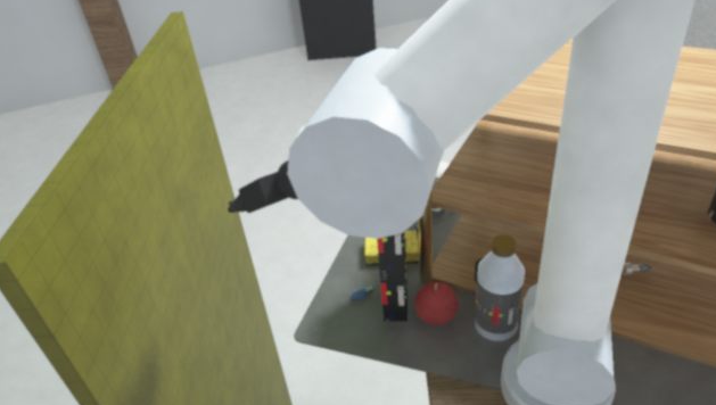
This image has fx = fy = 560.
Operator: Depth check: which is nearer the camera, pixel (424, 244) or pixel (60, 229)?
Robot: pixel (60, 229)
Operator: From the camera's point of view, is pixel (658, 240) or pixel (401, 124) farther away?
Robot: pixel (658, 240)
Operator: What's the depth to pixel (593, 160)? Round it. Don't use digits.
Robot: eighteen inches
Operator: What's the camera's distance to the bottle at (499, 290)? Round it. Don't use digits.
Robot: twenty-eight inches
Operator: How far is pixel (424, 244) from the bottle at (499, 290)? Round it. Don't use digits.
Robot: six inches
